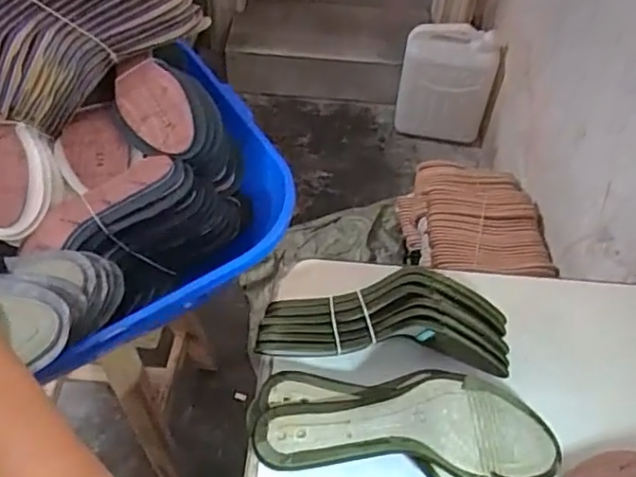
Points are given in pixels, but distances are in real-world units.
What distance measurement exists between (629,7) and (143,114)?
81.2cm

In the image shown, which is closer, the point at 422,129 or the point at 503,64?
the point at 503,64

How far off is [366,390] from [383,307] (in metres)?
0.079

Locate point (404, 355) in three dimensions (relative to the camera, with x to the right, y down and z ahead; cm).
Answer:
(8.4, 11.3, 58.8)

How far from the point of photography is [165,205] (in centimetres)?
71.8

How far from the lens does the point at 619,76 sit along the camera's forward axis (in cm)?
106.4

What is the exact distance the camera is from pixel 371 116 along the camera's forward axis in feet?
6.598

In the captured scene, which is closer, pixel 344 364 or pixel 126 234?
pixel 344 364

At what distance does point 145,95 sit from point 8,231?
0.226 meters

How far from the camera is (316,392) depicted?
55.4 centimetres

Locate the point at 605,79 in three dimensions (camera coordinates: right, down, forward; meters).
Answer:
(0.532, -0.294, 1.122)

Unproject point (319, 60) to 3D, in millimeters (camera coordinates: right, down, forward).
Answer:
(5, -571, 1939)

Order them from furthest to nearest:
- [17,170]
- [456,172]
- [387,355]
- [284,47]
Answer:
[284,47] → [456,172] → [17,170] → [387,355]

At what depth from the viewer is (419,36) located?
1749 mm

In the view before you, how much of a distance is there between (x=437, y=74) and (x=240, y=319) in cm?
92.2

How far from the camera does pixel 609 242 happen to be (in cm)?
103.6

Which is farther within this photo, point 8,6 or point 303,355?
point 8,6

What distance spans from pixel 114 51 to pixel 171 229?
240mm

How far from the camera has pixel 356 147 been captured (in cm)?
189.3

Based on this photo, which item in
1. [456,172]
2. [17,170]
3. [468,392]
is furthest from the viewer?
[456,172]

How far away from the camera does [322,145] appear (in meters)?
1.928

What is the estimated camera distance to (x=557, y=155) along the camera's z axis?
1310mm

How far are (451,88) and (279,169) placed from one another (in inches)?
45.25
